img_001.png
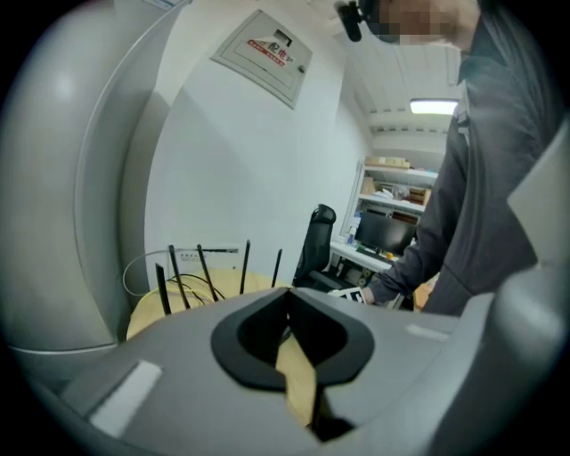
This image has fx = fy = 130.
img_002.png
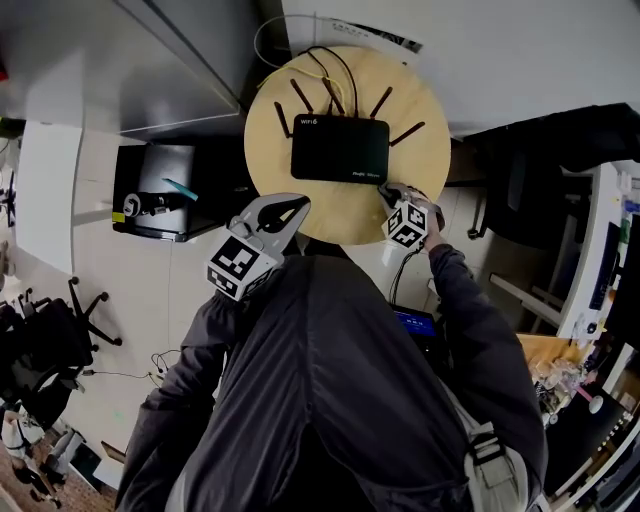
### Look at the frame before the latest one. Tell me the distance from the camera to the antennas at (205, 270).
0.281 m

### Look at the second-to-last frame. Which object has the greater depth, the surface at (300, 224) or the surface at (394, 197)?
the surface at (394, 197)

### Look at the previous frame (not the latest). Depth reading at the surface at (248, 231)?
0.631 m

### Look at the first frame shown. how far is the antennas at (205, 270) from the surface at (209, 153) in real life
0.417 m

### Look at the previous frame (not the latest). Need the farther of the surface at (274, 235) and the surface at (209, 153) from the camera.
the surface at (274, 235)

